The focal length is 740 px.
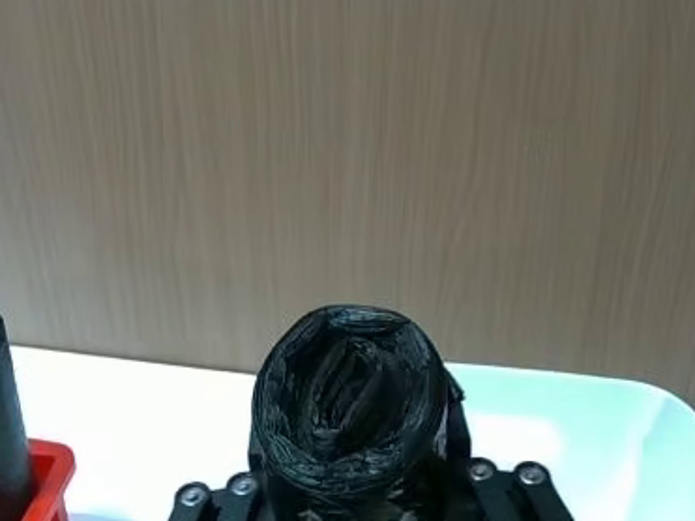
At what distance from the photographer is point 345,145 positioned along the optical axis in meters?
0.453

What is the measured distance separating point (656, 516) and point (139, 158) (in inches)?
14.45

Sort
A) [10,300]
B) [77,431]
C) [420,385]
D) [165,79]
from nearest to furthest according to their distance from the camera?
[420,385] < [165,79] < [77,431] < [10,300]

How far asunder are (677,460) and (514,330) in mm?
153

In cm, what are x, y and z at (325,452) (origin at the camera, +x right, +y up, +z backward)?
(-0.4, -3.3, -13.2)

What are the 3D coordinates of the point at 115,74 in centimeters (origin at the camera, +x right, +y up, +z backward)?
(-14.6, 11.7, -45.3)

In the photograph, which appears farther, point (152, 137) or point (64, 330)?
point (64, 330)

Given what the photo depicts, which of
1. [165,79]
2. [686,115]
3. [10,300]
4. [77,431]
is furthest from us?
[10,300]

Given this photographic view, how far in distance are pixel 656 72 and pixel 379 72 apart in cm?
15.4

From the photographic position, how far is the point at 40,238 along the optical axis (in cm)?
53.0

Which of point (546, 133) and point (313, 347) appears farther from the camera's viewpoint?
point (546, 133)

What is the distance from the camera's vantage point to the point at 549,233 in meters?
0.462

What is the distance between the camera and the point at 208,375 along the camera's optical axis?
564mm

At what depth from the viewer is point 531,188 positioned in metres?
0.448

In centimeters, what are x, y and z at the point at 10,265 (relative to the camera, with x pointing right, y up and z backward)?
(-25.1, -0.3, -54.7)

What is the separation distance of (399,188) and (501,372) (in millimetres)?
136

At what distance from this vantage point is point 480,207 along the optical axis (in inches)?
18.12

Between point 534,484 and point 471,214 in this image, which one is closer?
point 534,484

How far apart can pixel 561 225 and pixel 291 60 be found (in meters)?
0.194

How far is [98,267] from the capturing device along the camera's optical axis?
536 mm

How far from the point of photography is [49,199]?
51.1cm

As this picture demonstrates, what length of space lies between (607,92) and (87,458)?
395mm

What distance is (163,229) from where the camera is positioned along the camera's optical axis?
50.9 centimetres
